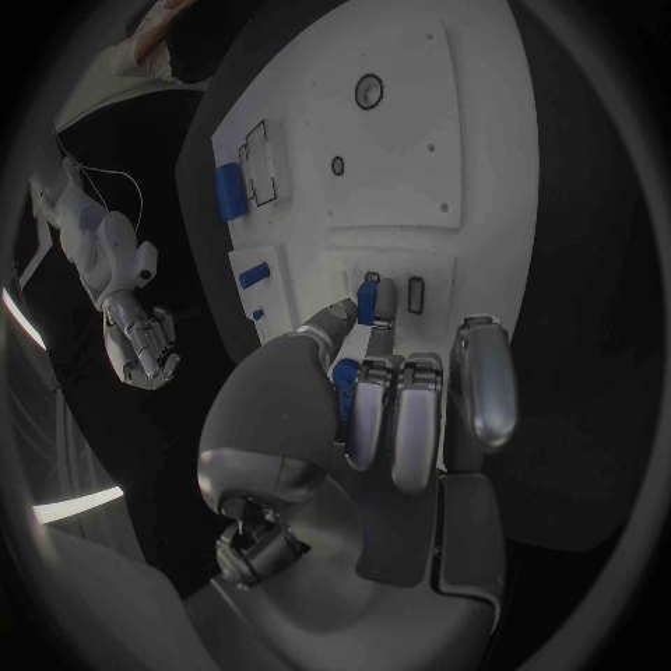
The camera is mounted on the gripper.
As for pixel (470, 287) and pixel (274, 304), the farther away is pixel (274, 304).
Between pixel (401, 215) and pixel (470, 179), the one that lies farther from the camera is pixel (401, 215).
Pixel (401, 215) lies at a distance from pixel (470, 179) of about 4.8 centimeters.
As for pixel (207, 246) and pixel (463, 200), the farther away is pixel (207, 246).
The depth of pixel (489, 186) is 7.7 centimeters.
